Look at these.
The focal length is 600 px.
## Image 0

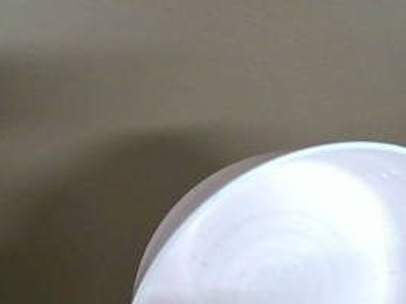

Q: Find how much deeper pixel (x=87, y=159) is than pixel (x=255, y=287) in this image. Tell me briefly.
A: Depth difference is 5.9 centimeters.
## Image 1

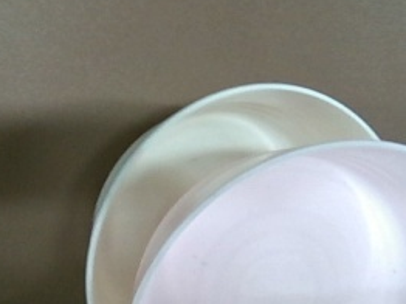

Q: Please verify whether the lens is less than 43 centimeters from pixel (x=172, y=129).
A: yes
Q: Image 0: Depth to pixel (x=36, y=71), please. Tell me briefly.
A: About 24.4 centimeters from the camera.
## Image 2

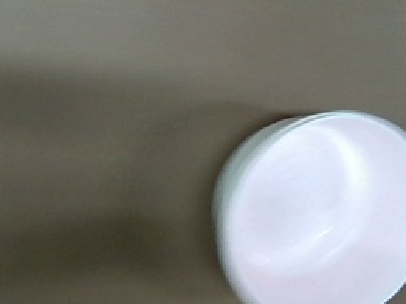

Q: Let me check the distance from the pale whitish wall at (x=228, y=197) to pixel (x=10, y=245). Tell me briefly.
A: Around 12.5 centimeters, point to point.
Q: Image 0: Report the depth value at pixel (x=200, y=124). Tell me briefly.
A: It's about 27.8 centimeters away.
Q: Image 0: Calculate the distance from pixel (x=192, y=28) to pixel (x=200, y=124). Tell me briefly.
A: Roughly 4.4 centimeters in a straight line.
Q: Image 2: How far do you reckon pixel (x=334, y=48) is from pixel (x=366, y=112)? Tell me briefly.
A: Roughly 4.6 centimeters.
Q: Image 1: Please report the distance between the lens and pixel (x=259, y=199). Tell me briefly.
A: Close to 19.6 centimeters.
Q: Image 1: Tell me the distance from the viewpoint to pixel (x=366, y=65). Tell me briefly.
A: Roughly 26.8 centimeters.
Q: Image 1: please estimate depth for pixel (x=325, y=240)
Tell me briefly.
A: About 20.3 centimeters from the camera.
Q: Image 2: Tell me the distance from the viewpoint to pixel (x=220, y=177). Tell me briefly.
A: Its depth is about 35.6 centimeters.
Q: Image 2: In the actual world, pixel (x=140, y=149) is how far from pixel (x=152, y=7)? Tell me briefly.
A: Around 7.9 centimeters.
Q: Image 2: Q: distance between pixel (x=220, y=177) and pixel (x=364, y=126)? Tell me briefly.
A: ~9.0 centimeters
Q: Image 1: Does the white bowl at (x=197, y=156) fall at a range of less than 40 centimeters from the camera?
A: yes
